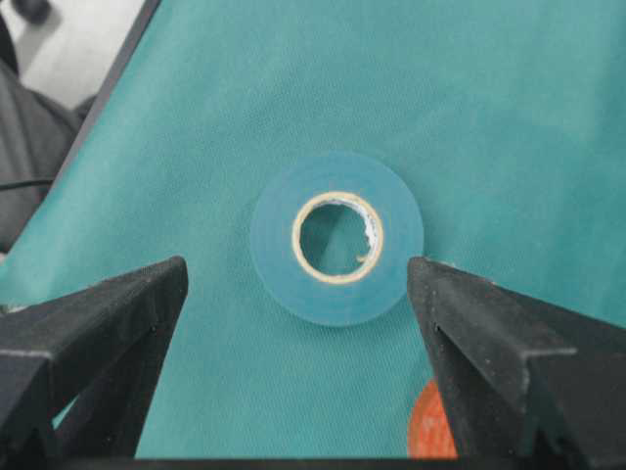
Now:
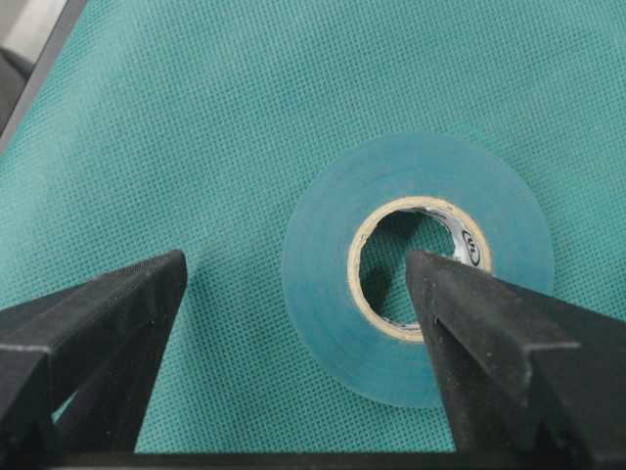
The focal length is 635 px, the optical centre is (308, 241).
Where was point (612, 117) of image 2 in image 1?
[469, 142]
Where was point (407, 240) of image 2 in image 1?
[334, 222]
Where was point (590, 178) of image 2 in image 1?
[454, 182]
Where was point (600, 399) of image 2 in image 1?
on the gripper
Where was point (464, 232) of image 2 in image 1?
[367, 216]
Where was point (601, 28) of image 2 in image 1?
[461, 84]
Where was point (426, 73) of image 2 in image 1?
[347, 114]
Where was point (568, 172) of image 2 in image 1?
[440, 178]
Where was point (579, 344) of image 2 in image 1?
on the gripper
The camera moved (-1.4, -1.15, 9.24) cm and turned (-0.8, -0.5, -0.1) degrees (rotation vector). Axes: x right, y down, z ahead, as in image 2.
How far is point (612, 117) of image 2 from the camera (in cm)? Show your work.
Match in image 1: (469, 142)
Lens distortion: small
Without the rotation = (469, 142) rotated by (0.8, 0.5, 0.1) degrees = (475, 133)
Disparity in x = 475 - 612 = -137 px
Pixels from centre = 475 - 308 = 167 px
Depth = (focal length * move right - pixels from centre * move ahead) / disparity = (635 * (-1.4) - 167 * 9.24) / (-137) = (-889 - 1543.08) / (-137) = -2432.08 / (-137) = 17.8 cm
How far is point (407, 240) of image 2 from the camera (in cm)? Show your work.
Match in image 1: (334, 222)
Lens distortion: small
Without the rotation = (334, 222) rotated by (0.8, 0.5, 0.1) degrees = (340, 213)
Disparity in x = 340 - 407 = -67 px
Pixels from centre = 340 - 308 = 32 px
Depth = (focal length * move right - pixels from centre * move ahead) / disparity = (635 * (-1.4) - 32 * 9.24) / (-67) = (-889 - 295.68) / (-67) = -1184.68 / (-67) = 17.7 cm
